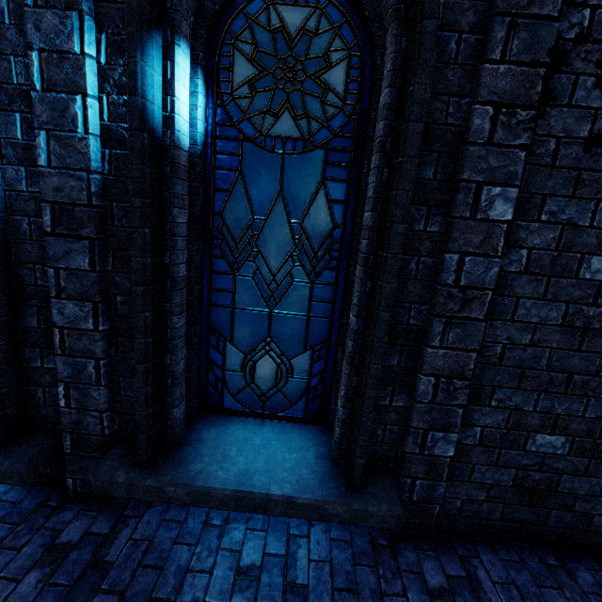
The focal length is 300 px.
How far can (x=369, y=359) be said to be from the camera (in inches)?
86.7

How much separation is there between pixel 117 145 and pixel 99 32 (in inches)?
27.5

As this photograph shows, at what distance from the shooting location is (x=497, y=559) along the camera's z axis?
8.65ft

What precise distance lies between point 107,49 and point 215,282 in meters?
1.79

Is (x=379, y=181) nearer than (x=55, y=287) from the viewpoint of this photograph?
Yes

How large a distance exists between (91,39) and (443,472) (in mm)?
4200

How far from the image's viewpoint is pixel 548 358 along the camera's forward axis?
7.88 ft

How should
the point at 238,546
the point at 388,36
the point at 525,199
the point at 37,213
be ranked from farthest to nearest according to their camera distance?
the point at 238,546
the point at 37,213
the point at 525,199
the point at 388,36

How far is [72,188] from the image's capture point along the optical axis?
7.19 ft

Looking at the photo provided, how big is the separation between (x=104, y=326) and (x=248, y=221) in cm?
147

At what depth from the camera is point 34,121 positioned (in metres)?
2.10

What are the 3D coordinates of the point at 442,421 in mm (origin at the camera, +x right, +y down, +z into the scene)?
(1170, 999, 2488)

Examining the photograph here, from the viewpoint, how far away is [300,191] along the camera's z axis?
8.45 feet

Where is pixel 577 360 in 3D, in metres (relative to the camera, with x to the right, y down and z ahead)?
(2.20, 0.48, 2.40)

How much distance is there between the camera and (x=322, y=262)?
2703 millimetres

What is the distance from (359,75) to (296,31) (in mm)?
583

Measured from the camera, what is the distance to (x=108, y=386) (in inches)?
101

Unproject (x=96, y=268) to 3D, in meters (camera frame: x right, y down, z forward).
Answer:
(-1.57, -0.25, 2.32)

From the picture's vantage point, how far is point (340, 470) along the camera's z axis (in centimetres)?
260

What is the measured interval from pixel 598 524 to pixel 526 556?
73 centimetres

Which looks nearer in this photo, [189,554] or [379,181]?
[379,181]

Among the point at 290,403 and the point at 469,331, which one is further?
the point at 290,403

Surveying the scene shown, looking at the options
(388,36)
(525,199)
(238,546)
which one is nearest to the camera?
(388,36)
